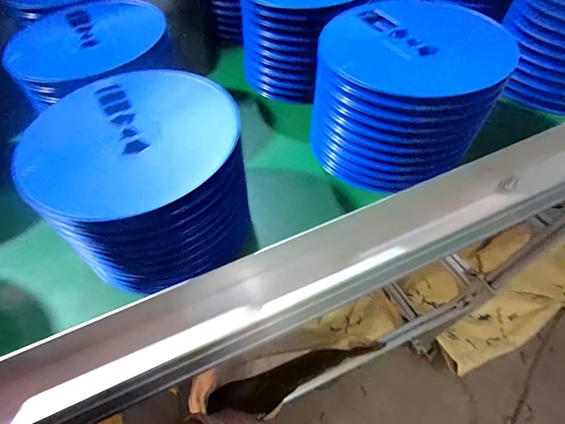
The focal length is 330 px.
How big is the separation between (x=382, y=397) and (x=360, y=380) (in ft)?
0.337

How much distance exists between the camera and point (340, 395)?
1.348 metres

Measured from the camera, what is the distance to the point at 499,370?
1410 millimetres

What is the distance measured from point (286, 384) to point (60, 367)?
0.592 meters

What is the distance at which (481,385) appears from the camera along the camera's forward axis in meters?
1.379

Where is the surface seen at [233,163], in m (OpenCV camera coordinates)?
(-0.039, -0.035, 0.256)

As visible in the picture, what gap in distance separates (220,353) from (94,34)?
372mm

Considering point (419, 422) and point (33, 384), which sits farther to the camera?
point (419, 422)

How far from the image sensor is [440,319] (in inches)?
40.80

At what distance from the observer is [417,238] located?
0.340 meters

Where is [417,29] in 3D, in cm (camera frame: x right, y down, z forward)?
(13.1, -17.9, 36.7)

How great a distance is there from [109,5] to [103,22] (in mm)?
33

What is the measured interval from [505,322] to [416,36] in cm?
161.3

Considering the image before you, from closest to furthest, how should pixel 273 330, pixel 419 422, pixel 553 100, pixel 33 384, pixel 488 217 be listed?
pixel 33 384, pixel 273 330, pixel 488 217, pixel 553 100, pixel 419 422

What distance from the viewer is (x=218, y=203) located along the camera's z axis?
0.837 feet

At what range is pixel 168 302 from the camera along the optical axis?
279 mm

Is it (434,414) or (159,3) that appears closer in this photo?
(159,3)

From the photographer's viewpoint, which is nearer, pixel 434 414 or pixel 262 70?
pixel 262 70

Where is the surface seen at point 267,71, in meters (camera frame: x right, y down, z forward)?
(-0.026, -0.205, 0.515)

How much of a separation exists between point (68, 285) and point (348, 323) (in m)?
1.342

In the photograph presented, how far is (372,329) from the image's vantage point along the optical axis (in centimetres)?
150.0

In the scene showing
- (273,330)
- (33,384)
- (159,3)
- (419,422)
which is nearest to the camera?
(33,384)

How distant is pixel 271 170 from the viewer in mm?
405
